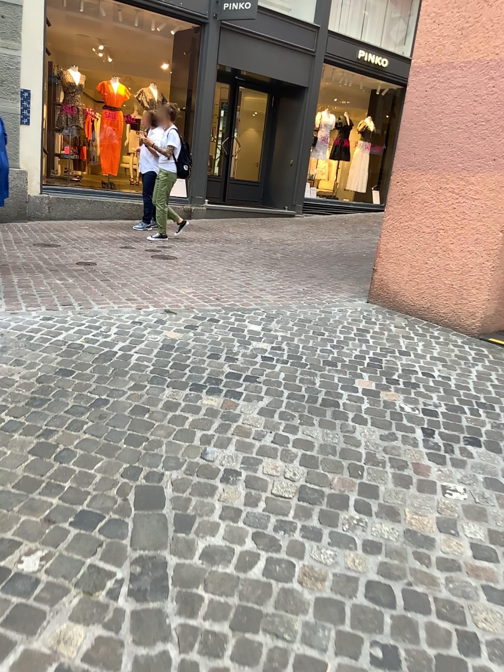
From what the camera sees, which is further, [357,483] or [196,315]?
[196,315]

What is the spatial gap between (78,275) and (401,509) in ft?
11.6

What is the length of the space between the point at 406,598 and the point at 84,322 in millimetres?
2541

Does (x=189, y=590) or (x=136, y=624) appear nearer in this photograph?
(x=136, y=624)

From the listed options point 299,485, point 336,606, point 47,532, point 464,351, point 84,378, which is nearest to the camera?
point 336,606

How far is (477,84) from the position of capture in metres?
3.87

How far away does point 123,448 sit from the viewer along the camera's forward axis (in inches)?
92.0

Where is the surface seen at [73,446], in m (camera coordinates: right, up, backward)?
(-0.73, -0.49, -2.31)

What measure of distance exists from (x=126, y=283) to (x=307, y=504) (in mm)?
2968

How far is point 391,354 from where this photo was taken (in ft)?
11.8

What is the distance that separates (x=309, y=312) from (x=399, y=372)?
3.66 ft

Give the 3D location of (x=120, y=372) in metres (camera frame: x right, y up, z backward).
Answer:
(-0.69, -0.23, -2.96)

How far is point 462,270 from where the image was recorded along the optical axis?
4098 mm

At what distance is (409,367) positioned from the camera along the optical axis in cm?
341

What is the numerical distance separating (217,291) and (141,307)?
781mm

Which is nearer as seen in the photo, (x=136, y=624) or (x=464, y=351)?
(x=136, y=624)

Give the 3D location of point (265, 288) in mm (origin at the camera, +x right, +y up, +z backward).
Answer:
(121, 341, -4777)

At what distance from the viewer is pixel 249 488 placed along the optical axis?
86.0 inches

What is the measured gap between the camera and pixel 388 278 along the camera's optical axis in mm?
4535

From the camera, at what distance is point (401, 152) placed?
434cm

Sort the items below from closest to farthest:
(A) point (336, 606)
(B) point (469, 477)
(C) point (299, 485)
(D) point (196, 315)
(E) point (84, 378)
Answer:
1. (A) point (336, 606)
2. (C) point (299, 485)
3. (B) point (469, 477)
4. (E) point (84, 378)
5. (D) point (196, 315)

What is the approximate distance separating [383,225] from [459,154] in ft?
2.54

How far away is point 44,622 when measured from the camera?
153 cm
